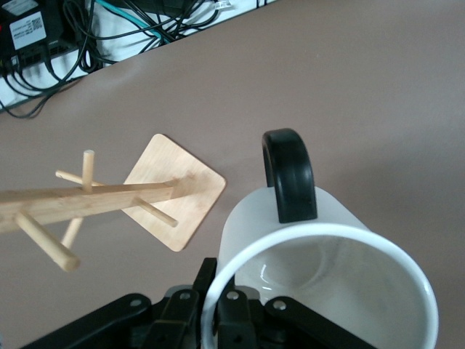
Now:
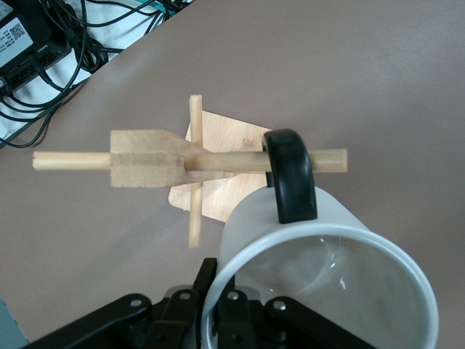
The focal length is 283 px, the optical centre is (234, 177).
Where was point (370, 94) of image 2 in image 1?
hidden
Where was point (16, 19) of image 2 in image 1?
[39, 13]
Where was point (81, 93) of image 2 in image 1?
[75, 87]
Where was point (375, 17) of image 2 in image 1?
[338, 99]
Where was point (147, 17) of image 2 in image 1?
[147, 38]
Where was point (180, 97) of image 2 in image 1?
[152, 115]
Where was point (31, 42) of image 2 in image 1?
[45, 36]
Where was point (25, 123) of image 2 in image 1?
[26, 98]
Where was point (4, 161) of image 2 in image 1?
[3, 123]
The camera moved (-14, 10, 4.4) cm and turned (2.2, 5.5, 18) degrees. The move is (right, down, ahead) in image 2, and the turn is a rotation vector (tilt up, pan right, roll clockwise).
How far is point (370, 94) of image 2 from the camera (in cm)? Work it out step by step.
In image 1: hidden, so can't triangulate
Depth: about 43.7 cm
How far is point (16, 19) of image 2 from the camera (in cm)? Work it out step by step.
In image 1: (39, 13)
Lens distortion: small
Corrected for the turn = (39, 13) rotated by (-2.2, -5.5, -18) degrees = (-43, 91)
Shift in y = 91 - 19 = 72 px
Pixels from centre = 91 - 177 = -86 px
Depth = (focal length * move down - pixels from centre * move ahead) / shift = (283 * 10 - (-86) * 4.4) / 72 = (2830 - (-378.4)) / 72 = 3208.4 / 72 = 44.6 cm
